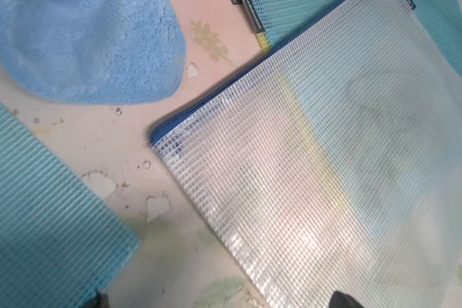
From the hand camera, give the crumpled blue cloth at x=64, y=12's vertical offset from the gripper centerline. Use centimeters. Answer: up by 8.7 centimeters
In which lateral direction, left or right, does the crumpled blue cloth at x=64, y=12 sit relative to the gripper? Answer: left
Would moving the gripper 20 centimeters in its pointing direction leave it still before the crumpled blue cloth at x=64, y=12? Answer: no
